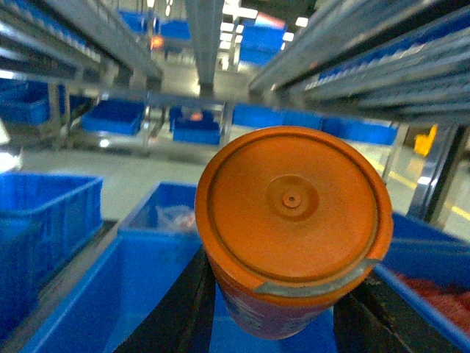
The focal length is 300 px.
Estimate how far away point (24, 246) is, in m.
0.52
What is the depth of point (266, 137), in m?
0.07
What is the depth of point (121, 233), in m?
0.53
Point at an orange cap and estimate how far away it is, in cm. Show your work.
Position in the image: (294, 207)
Edge pixels: (196, 212), (390, 202)
Span in the image = √((390 - 196)² + (212 - 202)²) = 194 px
True span ≈ 4.3 cm
Distance = focal length × true span / span in the image = 300 × 4.3 / 194 = 6.6 cm
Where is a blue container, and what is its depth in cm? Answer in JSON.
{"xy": [62, 202], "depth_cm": 69.8}
